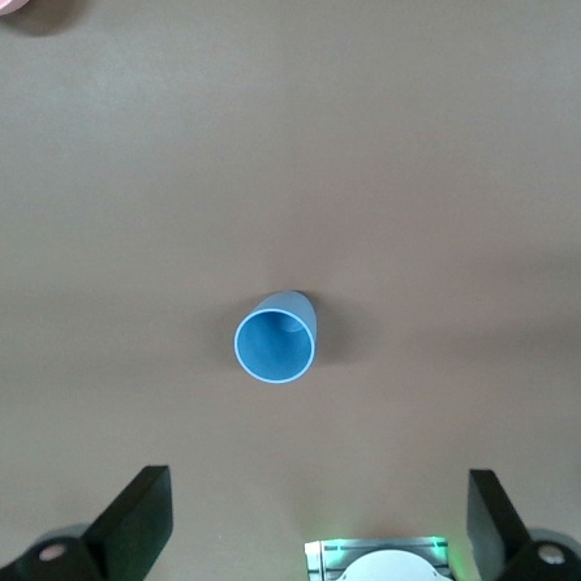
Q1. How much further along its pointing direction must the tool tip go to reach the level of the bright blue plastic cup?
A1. Roughly 41.5 centimetres ahead of the tips.

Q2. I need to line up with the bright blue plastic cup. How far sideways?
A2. That's 7.6 centimetres to the left.

